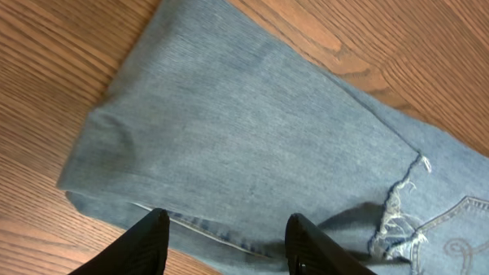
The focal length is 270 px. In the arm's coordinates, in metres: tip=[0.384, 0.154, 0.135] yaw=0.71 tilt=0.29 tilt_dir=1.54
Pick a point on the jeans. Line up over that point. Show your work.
Jeans: pixel (231, 137)
Where the gripper would land: (196, 128)
Offset right in the image ≈ 0.031 m
Offset up in the image ≈ -0.010 m
Image right, in the arm's axes = (cos(yaw), sin(yaw)) = (cos(0.71), sin(0.71)) = (0.758, 0.652)
Image up, in the arm's axes = (-sin(yaw), cos(yaw)) = (-0.652, 0.758)
Move = offset right * image right + offset up * image up = 0.031 * (0.758, 0.652) + (-0.010) * (-0.652, 0.758) = (0.030, 0.013) m
New position = tip + move = (0.384, 0.154) + (0.030, 0.013) = (0.414, 0.167) m
Distance to move = sqrt(0.030^2 + 0.013^2) = 0.033 m
Already lined up (within 0.02 m)? 0.033 >= 0.02, so no
